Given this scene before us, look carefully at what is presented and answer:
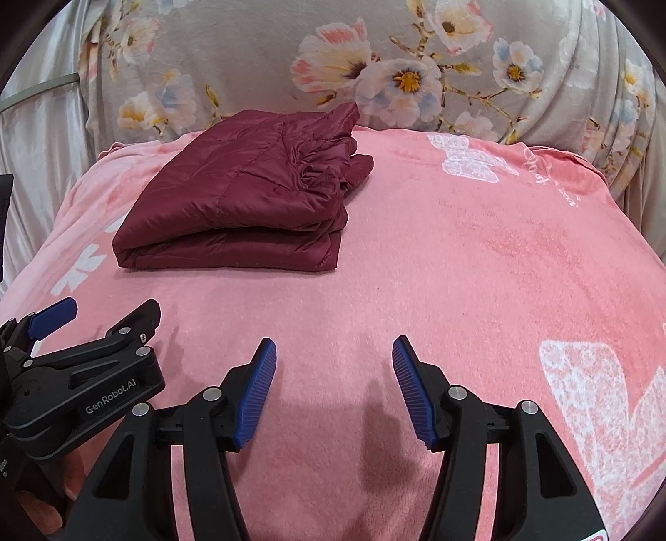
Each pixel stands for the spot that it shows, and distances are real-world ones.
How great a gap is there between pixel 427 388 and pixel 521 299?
155mm

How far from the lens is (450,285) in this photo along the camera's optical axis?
7.45 inches

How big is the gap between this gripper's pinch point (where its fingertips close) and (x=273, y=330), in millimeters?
54

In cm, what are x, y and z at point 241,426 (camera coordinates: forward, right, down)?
(6.5, -2.8, 4.4)

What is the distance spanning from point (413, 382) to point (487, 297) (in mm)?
131

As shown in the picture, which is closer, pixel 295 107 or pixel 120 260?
pixel 120 260

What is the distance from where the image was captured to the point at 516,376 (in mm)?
125

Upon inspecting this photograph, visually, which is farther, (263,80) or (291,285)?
(263,80)

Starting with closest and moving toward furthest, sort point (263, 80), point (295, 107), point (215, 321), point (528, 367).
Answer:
point (528, 367), point (215, 321), point (263, 80), point (295, 107)

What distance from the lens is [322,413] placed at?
123 mm

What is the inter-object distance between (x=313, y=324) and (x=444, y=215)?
0.666ft

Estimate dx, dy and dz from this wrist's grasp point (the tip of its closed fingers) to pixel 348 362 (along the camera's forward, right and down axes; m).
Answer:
(0.016, 0.007, 0.012)

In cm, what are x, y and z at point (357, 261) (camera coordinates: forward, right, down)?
(21.5, 1.9, -1.6)

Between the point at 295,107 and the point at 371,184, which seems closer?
the point at 371,184

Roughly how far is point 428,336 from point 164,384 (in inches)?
5.92

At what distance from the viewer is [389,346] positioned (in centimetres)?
15.2

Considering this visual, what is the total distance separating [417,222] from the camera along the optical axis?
0.26 m

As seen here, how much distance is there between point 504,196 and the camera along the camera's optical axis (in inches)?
12.53

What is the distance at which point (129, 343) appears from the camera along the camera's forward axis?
0.09 meters

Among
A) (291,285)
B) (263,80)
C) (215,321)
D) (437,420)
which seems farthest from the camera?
(263,80)

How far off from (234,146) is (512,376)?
0.33 meters

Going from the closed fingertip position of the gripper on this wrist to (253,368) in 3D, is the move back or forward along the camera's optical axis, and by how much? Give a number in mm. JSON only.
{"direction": "back", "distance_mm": 36}

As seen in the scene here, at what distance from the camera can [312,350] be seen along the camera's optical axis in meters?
0.15

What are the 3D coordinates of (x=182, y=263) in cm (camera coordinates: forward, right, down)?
(20.8, -14.1, -1.5)

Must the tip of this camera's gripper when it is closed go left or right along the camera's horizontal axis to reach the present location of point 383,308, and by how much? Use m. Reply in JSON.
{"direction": "right", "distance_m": 0.033}

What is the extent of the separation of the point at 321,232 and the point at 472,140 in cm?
54.9

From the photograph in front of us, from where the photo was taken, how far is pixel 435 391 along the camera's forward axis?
0.253 ft
